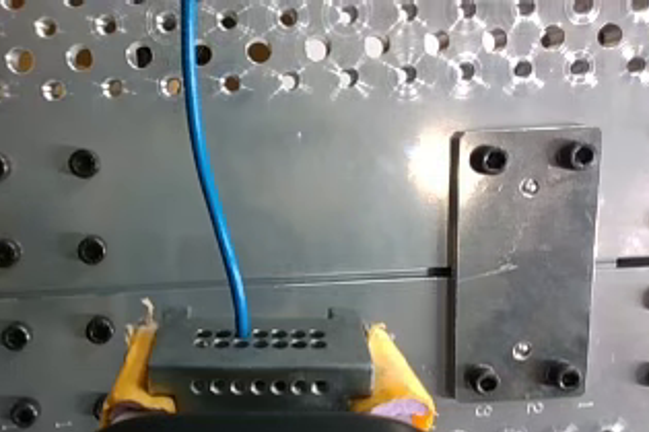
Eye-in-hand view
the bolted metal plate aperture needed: 5.2 cm
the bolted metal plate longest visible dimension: 9.9 cm
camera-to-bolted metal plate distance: 22.4 cm
